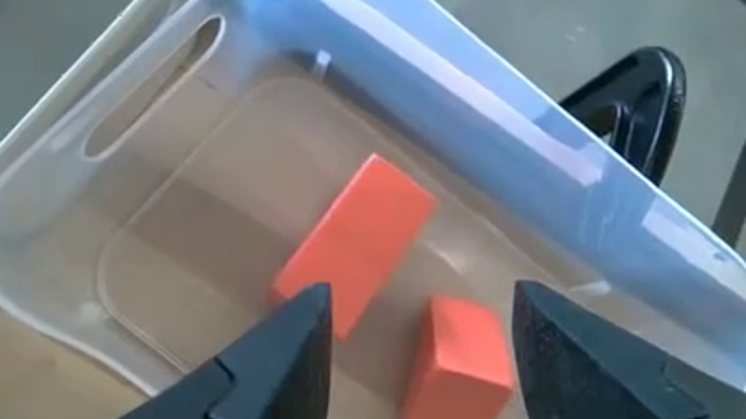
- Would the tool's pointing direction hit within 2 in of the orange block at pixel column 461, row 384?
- No
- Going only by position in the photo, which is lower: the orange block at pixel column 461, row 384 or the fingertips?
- The orange block at pixel column 461, row 384
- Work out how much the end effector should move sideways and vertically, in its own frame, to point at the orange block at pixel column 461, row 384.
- Right: 0.020 m; down: 0.074 m
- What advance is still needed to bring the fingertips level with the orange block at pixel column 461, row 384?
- 0.075 m
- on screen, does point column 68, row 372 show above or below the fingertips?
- Below
